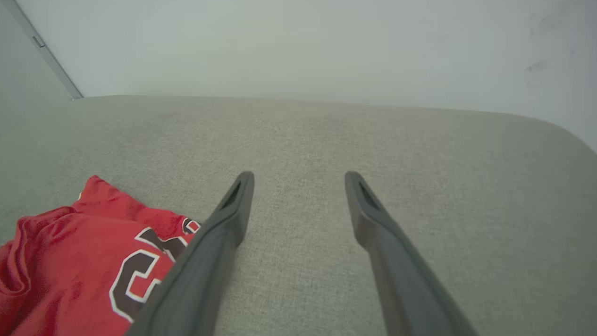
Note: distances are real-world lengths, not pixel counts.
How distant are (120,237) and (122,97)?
1.652 ft

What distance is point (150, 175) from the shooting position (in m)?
0.30

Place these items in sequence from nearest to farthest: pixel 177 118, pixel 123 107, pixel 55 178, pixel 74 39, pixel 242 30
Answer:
pixel 55 178
pixel 177 118
pixel 123 107
pixel 242 30
pixel 74 39

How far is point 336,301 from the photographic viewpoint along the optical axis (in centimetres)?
18.7

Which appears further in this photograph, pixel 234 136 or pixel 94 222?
pixel 234 136

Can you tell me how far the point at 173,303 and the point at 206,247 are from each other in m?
0.02

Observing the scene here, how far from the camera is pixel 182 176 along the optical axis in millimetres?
295

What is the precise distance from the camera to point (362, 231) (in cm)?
8.5

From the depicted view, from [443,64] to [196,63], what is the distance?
0.63m

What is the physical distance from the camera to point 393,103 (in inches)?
23.57

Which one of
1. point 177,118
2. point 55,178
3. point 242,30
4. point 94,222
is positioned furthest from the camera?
point 242,30

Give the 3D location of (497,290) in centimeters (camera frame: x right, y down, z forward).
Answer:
(16.2, 10.0, 18.3)

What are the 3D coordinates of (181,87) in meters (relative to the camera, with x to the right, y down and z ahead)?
(-0.368, -0.255, 0.716)

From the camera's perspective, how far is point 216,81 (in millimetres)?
672

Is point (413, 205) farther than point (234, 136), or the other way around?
point (234, 136)

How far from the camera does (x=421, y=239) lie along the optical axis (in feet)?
0.71

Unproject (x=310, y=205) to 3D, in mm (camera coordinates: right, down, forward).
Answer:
(12, 41, 250)

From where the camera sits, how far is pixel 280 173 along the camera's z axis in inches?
11.34

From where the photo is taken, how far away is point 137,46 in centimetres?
65.4

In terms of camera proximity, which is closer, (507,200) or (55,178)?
(507,200)

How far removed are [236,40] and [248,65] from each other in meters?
0.06

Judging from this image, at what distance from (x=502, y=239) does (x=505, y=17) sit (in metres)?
0.47

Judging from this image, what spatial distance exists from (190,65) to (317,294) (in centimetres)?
69.7
